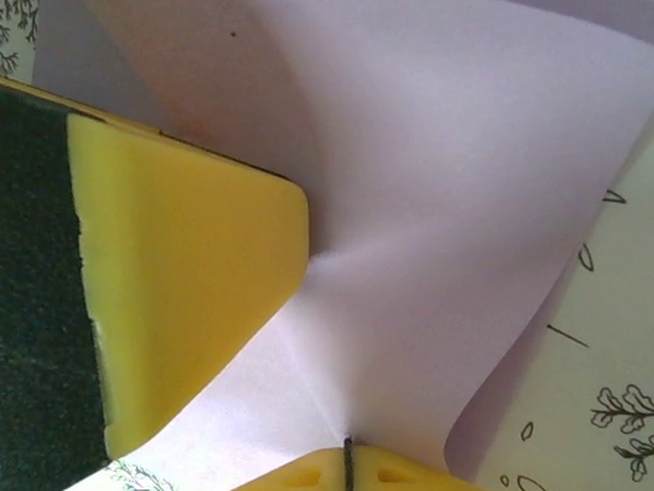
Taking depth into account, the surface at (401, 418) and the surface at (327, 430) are 1.5 cm apart.
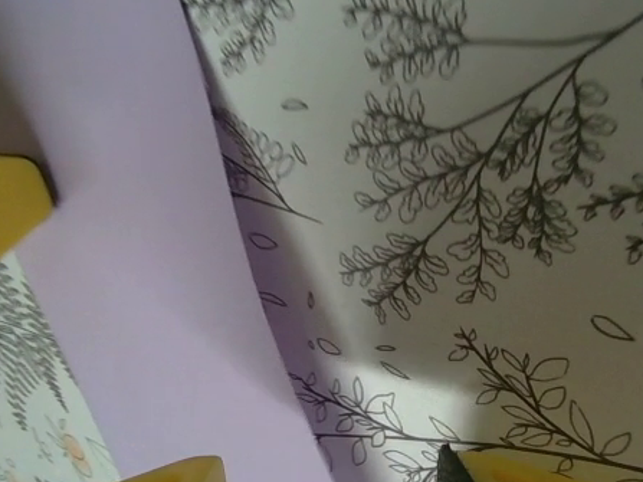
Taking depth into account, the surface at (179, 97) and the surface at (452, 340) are 6.7 cm apart.
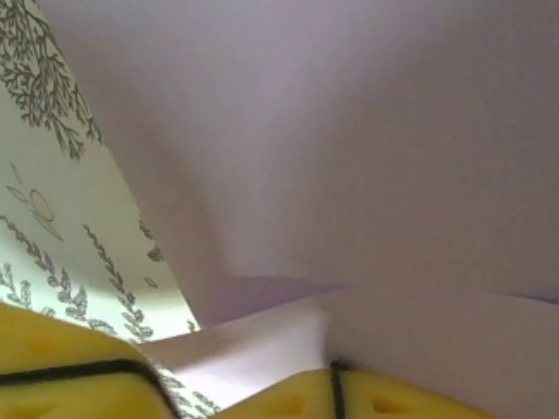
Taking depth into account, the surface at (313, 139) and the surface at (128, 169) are 4.3 cm apart.
